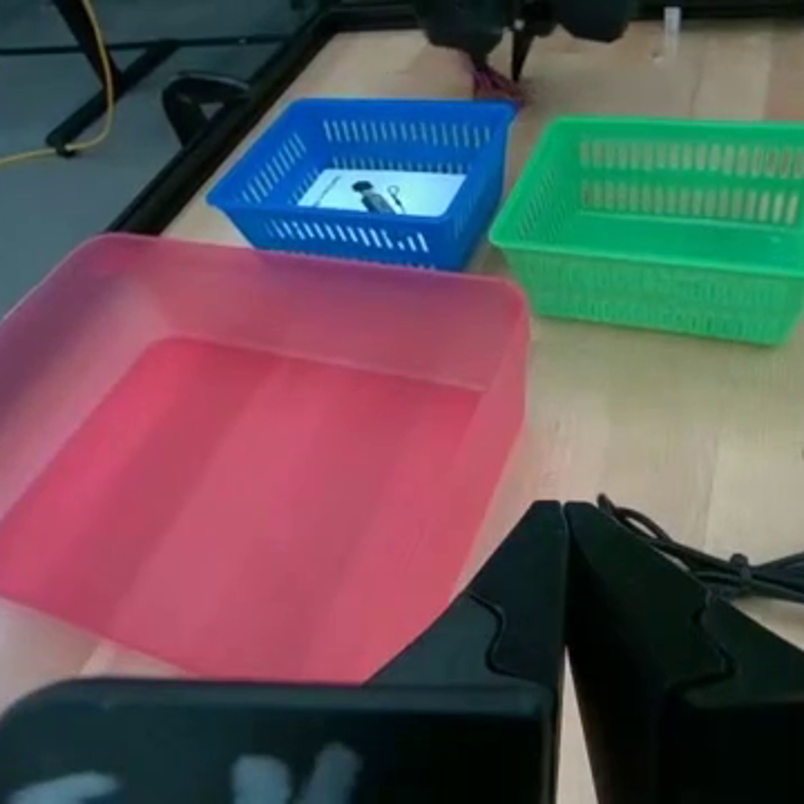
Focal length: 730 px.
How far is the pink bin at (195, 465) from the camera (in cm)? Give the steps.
True size ~ 20.0 cm
Opposite edges: (147, 652), (196, 245)
Size in pixels = sqrt((196 - 147)**2 + (652 - 245)**2) = 410 px
Depth = focal length * true size / size in pixels = 730 * 20.0 / 410 = 35.6 cm
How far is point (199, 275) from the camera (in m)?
0.381
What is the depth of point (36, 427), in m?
0.375
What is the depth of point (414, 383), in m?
0.370
